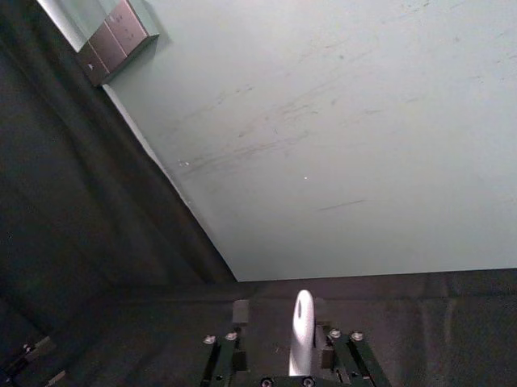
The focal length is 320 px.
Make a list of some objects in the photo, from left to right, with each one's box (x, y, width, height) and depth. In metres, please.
- black curtain: [0, 0, 235, 332]; 0.872 m
- brown metal block: [78, 42, 31, 43]; 0.799 m
- brown metal block: [89, 22, 38, 51]; 0.745 m
- brown metal block: [106, 0, 43, 56]; 0.693 m

